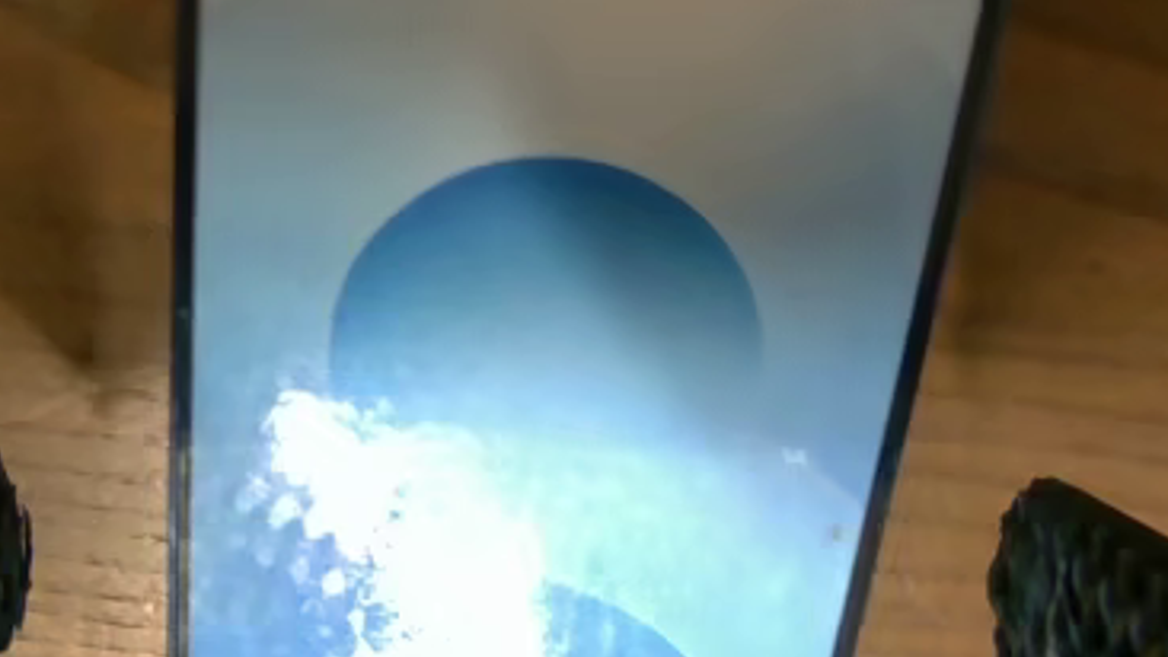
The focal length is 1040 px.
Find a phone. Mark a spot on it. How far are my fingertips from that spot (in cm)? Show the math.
Where the fingertips would meet: pixel (497, 547), depth ≈ 9.5 cm
Phone: pixel (582, 81), depth ≈ 9.7 cm
Forward = object depth - fingertip depth = 9.7 - 9.5 = 0.2 cm
Right of the fingertips ≈ 0.8 cm
Down from the fingertips ≈ -4.3 cm
Distance = √(forward² + right² + down²) = √(0.2² + 0.8² + (-4.3)²) = 4.4 cm
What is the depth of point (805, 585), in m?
0.11
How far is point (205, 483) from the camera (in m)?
0.11
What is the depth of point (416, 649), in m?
0.11
